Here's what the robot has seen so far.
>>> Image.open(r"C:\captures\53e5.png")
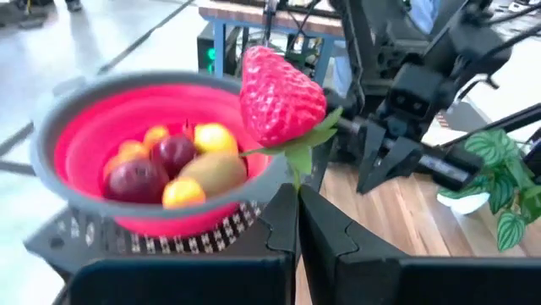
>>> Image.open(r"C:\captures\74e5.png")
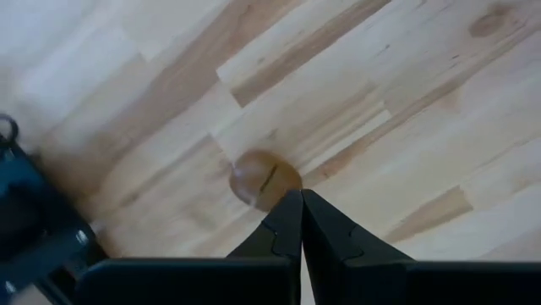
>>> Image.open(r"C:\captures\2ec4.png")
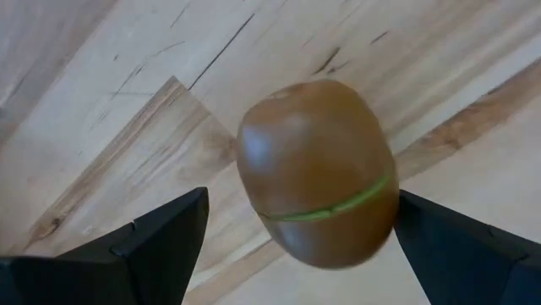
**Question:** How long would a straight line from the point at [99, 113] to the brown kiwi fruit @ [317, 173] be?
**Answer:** Around 3.8 in

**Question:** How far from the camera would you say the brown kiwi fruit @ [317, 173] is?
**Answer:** Around 3.3 in

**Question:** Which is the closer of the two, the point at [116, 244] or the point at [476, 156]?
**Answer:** The point at [116, 244]

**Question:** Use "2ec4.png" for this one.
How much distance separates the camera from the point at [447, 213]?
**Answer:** Around 3.1 in

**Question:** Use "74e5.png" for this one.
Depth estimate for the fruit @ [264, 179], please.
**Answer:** Around 9.3 in

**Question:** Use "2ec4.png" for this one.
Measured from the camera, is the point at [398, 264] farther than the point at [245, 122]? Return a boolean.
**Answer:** True

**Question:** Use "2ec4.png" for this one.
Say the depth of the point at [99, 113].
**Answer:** Around 4.6 in

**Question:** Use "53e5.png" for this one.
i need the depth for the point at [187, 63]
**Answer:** Around 101.0 in

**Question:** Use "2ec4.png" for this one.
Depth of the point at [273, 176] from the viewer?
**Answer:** Around 3.4 in

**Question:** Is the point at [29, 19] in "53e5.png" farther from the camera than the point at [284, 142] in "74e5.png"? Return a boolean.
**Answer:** True

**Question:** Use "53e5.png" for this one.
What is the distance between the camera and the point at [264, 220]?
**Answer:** Around 2.9 in

